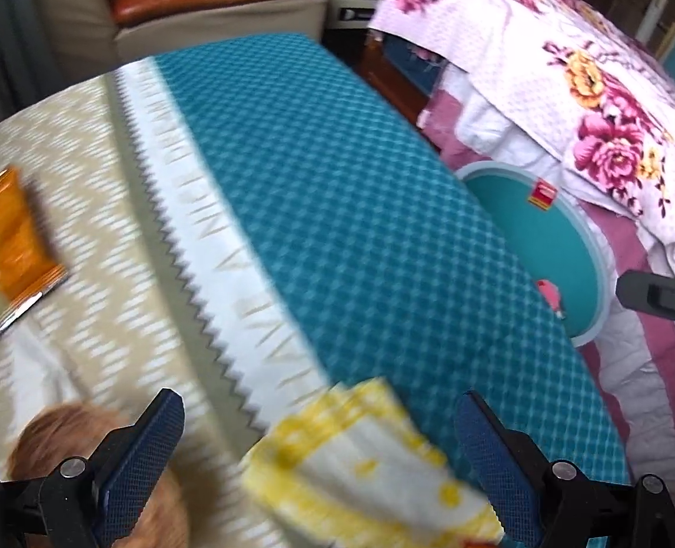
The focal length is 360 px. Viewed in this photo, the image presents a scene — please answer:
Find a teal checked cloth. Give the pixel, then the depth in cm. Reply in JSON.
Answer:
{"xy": [327, 210], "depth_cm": 24.6}

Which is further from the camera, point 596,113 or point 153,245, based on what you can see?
point 596,113

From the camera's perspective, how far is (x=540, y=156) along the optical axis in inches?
19.88

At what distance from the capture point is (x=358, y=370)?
0.638 feet

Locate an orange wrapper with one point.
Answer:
(3, 251)

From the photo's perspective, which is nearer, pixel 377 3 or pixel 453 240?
pixel 453 240

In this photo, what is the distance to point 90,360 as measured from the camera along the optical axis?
0.168 meters

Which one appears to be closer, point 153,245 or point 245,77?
point 153,245

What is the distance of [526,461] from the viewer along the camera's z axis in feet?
0.234

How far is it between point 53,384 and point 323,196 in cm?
21.7

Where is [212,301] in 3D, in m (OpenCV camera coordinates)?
(-0.072, 0.015, 0.200)

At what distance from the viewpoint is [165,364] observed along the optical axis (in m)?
0.176

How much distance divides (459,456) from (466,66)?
62.2 centimetres

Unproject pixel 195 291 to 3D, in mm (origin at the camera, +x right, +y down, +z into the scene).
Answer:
(-83, 9, 201)

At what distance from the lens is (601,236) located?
451mm

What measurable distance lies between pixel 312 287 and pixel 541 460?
6.41 inches

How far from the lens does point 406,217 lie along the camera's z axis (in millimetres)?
257

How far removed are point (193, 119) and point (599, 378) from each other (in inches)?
26.77

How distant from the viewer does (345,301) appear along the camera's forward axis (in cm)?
21.4
